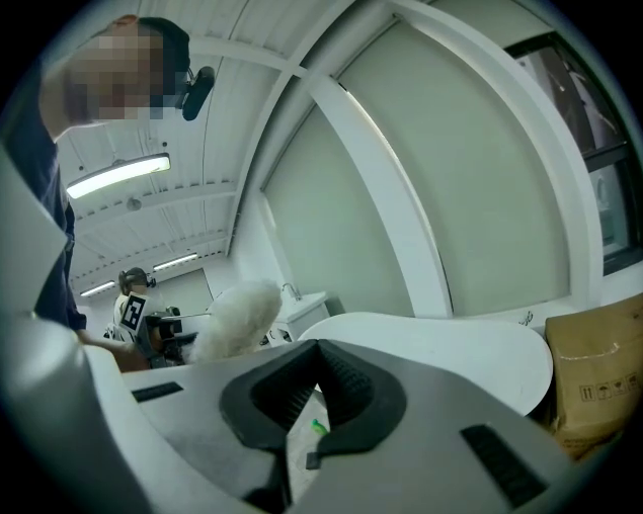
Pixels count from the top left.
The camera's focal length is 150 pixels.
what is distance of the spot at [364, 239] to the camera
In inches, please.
That's 45.1 in.
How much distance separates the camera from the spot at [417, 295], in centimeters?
80.2 cm.
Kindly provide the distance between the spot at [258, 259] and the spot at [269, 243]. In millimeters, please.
Close to 662 mm.
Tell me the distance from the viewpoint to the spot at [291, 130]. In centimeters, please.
The spot at [291, 130] sits about 134.6 cm away.
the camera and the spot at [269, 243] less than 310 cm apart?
yes
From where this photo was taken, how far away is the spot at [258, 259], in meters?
It's 2.549 m away.
